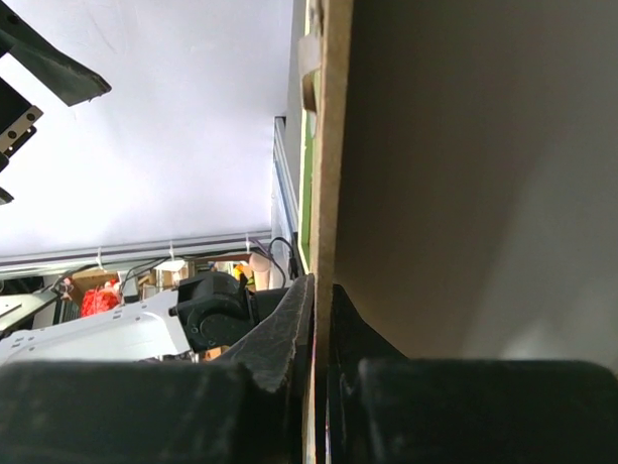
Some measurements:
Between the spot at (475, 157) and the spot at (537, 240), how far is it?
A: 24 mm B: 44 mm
B
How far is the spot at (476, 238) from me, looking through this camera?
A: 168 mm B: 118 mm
A
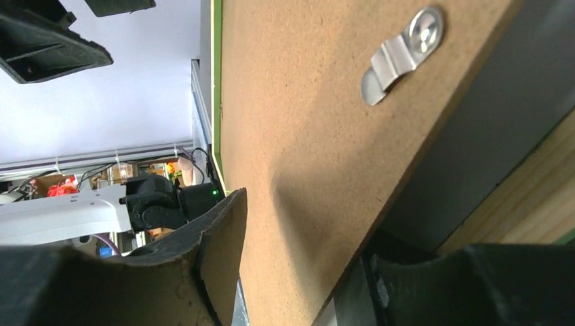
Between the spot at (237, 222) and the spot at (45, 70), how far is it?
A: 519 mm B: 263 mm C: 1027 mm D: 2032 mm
B
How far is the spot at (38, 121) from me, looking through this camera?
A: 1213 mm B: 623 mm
B
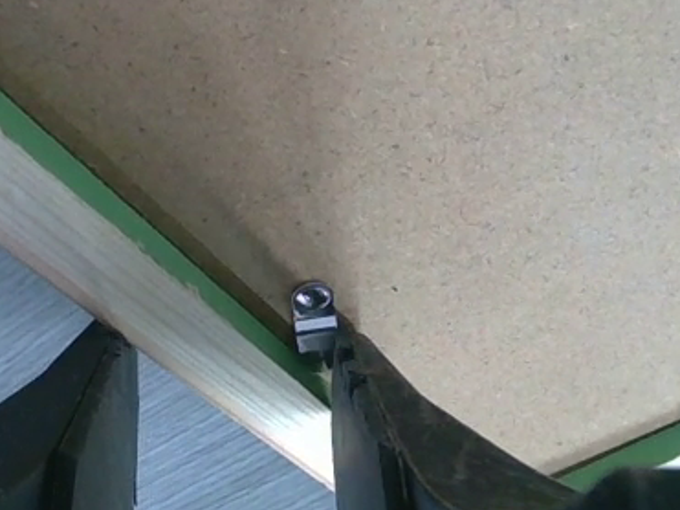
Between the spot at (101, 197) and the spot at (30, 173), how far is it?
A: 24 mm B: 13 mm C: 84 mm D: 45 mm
B
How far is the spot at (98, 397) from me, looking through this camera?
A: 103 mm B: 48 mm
A
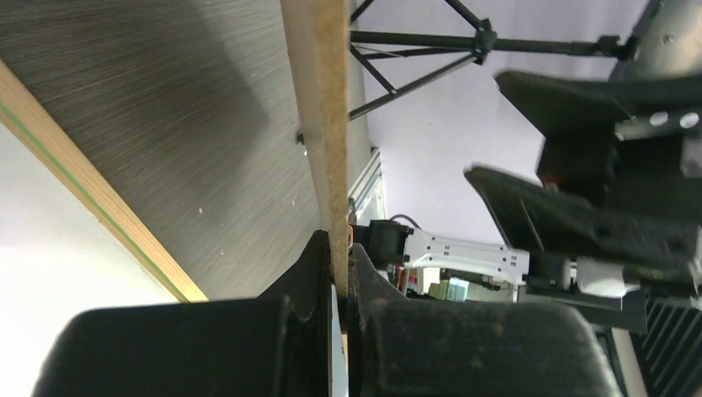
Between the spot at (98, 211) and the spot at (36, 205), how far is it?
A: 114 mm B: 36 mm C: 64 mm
B
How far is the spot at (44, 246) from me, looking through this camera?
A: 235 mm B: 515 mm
A
